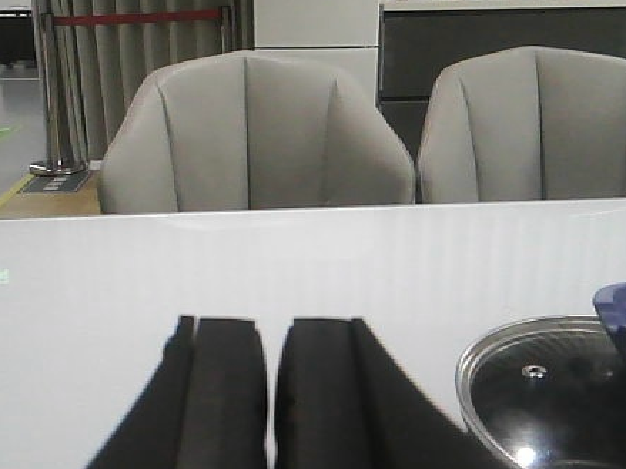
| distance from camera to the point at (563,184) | 120.2 cm |
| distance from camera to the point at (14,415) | 46.4 cm |
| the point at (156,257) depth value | 72.7 cm |
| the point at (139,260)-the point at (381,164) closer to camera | the point at (139,260) |
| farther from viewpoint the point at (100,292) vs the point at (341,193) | the point at (341,193) |
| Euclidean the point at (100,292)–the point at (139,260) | 8.4 cm |
